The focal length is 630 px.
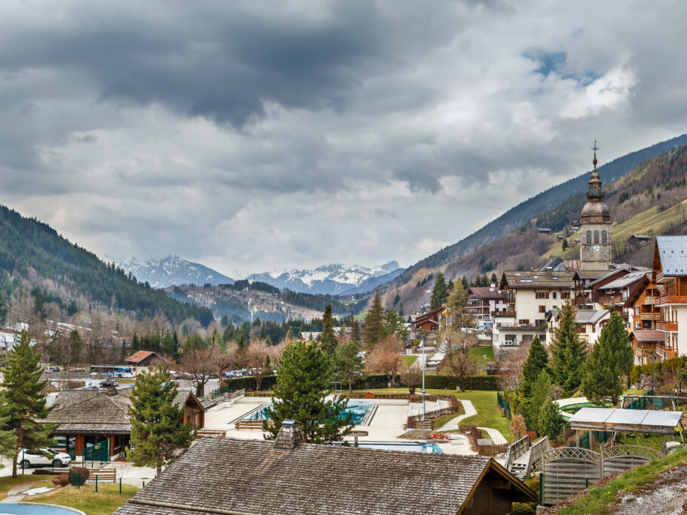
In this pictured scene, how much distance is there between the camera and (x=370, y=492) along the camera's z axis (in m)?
21.5

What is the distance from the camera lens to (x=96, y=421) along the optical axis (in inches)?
1815

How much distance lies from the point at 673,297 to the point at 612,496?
1295 inches

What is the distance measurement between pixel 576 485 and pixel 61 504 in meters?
26.4

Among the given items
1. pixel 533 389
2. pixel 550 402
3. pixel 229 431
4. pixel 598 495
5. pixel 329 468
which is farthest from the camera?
pixel 229 431

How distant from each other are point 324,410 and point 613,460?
1641 cm

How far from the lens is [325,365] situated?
37361mm

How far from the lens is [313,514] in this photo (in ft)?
68.5

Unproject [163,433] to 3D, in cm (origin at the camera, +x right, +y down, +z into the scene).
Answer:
(-1080, 1060, 3777)

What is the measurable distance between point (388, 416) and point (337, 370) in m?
17.4

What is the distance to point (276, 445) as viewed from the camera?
25.4 metres

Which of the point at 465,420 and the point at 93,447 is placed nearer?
the point at 93,447

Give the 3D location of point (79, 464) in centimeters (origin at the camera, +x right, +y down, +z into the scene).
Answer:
(-1844, 1448, 4381)

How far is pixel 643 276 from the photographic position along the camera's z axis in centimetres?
6034

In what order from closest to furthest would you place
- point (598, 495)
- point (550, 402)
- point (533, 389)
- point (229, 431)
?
point (598, 495)
point (550, 402)
point (533, 389)
point (229, 431)

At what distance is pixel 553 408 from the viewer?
36172 mm

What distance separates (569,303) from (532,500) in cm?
4877

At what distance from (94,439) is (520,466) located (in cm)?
3152

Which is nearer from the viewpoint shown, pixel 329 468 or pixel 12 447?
pixel 329 468

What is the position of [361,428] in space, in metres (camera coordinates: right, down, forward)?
(1.63, 15.30, 56.54)

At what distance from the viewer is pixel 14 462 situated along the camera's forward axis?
131 ft

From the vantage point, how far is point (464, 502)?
2003cm
